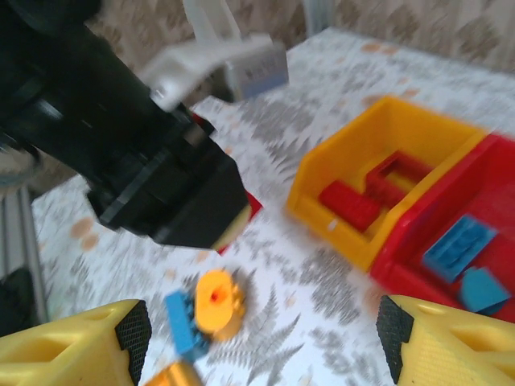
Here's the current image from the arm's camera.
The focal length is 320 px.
direction to move the blue brick at (x=484, y=295) to reach the yellow lego at (x=219, y=297), left or right: left
In this photo, the way the yellow lego at (x=219, y=297) must go, left or right, to reach the blue lego at (x=462, y=243) is right.
